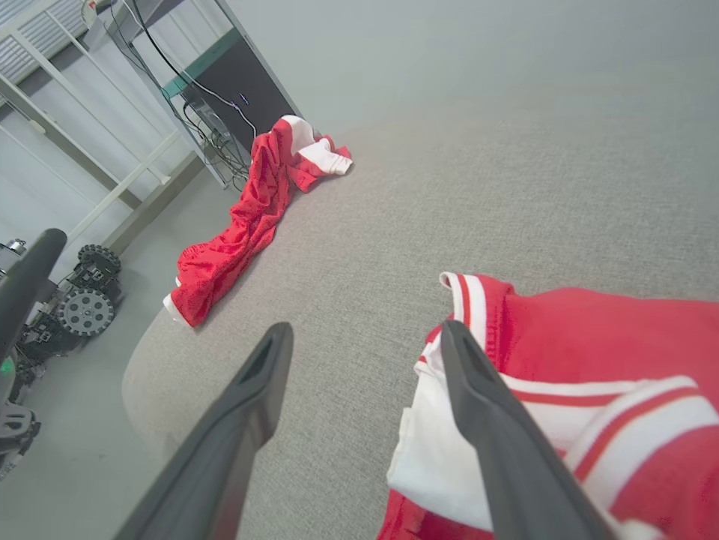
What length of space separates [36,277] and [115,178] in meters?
2.492

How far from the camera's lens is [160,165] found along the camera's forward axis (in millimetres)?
2350

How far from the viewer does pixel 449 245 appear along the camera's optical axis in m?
0.263

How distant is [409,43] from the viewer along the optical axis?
0.698m

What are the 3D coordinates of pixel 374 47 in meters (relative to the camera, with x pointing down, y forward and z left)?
(-0.450, 0.747, -0.030)

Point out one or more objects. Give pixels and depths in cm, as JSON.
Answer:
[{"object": "folded garment", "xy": [669, 352], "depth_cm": 12.0}]

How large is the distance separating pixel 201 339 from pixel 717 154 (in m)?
0.423

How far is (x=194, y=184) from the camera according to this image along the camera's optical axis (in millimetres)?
2483

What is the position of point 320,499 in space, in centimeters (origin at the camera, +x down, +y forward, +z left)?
(12.6, 20.3, 2.2)

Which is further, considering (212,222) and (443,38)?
(212,222)

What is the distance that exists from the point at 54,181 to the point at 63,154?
0.158 meters

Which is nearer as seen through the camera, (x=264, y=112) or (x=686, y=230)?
(x=686, y=230)

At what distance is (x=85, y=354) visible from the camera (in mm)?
1774

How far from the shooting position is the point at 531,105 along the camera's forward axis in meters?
0.344

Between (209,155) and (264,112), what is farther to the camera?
(209,155)

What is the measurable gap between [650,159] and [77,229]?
2635mm

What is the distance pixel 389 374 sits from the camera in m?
0.222

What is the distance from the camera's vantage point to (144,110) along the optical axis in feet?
7.245
